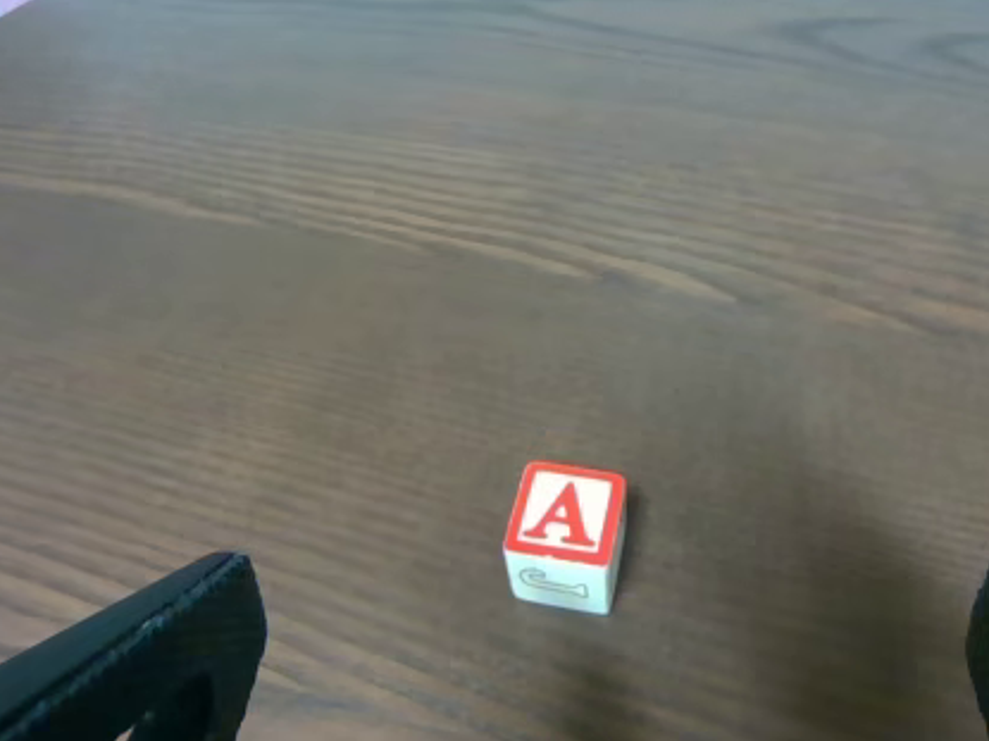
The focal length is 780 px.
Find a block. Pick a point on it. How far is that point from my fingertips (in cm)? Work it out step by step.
Where the fingertips would meet: at (600, 597), depth ≈ 9.5 cm
Block: at (563, 546), depth ≈ 21.3 cm
Forward = object depth − fingertip depth = 21.3 − 9.5 = 11.8 cm
Right of the fingertips ≈ -1.1 cm
Down from the fingertips ≈ 2.8 cm
Distance = √(forward² + right² + down²) = √(11.8² + (-1.1)² + 2.8²) = 12.2 cm
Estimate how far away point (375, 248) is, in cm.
34.6
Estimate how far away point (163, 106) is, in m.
0.433
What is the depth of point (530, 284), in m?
0.329
